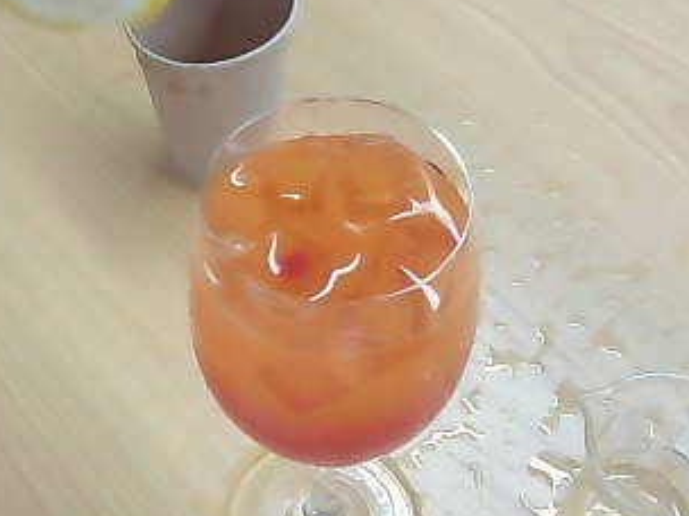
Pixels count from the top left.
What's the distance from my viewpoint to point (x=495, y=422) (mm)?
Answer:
432 millimetres
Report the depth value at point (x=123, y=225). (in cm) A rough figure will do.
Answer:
49 centimetres
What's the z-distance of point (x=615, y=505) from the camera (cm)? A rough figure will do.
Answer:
41 centimetres
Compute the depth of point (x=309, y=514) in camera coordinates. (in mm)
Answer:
400 millimetres
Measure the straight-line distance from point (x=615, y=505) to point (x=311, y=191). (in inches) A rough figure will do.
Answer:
9 inches
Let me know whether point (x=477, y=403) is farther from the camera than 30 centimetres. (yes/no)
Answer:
Yes
